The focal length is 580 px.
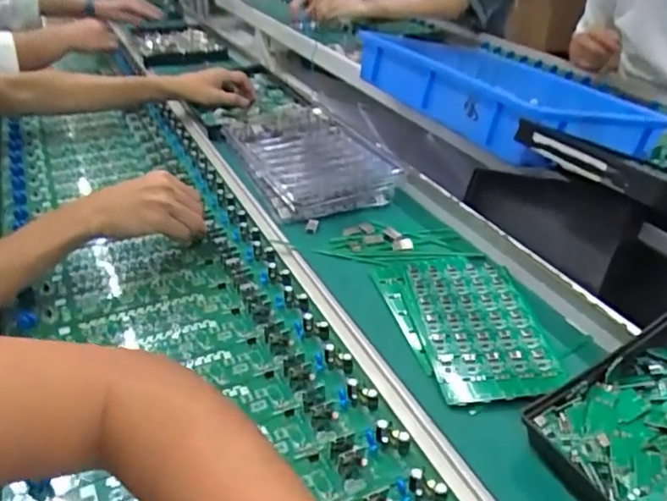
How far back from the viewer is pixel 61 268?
0.652 meters

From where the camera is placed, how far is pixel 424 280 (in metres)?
0.595

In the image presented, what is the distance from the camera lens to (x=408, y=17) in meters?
1.585

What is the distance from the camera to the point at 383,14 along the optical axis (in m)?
1.698

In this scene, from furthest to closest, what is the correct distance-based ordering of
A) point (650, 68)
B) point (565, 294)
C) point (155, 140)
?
1. point (650, 68)
2. point (155, 140)
3. point (565, 294)

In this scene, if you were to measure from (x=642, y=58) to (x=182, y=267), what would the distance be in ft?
3.721

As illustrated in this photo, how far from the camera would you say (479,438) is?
445 mm

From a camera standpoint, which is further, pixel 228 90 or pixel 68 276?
pixel 228 90

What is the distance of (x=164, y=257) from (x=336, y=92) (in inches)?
28.28

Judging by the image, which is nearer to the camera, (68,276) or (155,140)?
(68,276)

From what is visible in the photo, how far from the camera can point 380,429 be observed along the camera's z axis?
44.3 centimetres

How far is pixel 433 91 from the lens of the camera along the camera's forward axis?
2.700ft

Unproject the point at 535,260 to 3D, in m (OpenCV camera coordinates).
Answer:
(0.202, 0.010, 0.583)

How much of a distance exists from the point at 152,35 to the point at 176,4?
357 mm

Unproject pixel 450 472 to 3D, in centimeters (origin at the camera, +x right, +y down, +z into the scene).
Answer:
(8.5, 16.1, 42.1)

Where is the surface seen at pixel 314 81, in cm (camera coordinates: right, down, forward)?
(-4.9, -43.0, 148.4)

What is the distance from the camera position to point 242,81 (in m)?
1.070

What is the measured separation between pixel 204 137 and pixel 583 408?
2.383ft

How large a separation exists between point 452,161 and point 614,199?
46.1 cm

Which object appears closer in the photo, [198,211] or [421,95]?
[198,211]

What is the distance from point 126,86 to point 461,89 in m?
0.612

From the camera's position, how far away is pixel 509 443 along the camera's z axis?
1.431 ft

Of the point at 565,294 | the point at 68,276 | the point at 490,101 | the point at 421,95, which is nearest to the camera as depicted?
the point at 565,294
